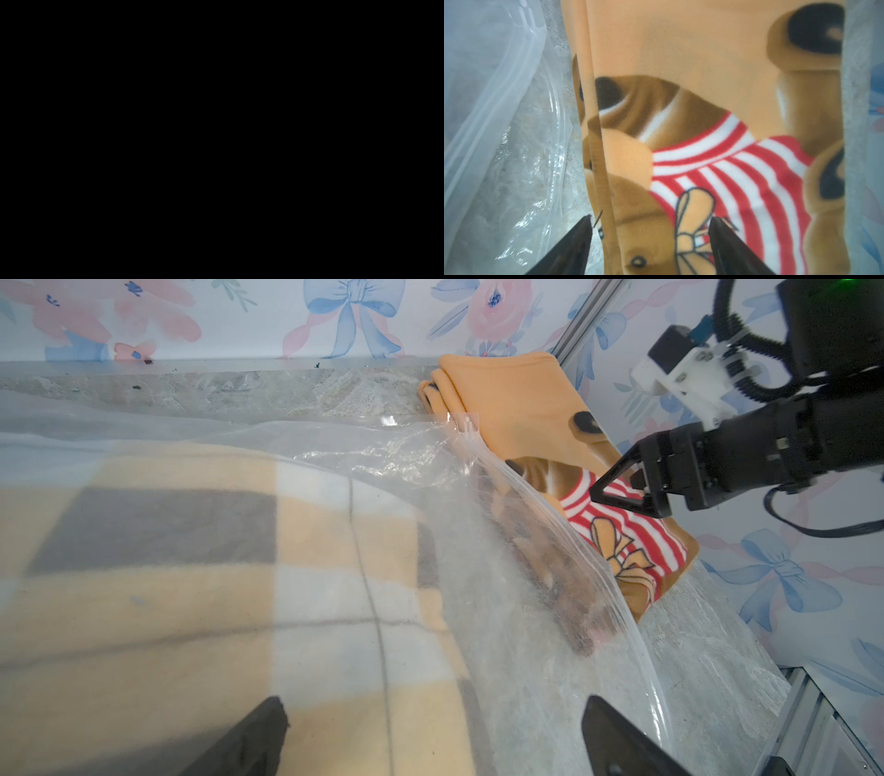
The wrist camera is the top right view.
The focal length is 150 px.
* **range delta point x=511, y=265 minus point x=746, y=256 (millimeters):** 154
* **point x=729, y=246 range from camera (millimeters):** 74
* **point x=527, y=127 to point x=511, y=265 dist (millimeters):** 188
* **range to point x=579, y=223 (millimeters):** 84
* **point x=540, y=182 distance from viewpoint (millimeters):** 213
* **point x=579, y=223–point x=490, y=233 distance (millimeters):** 243
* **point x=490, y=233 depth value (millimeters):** 215
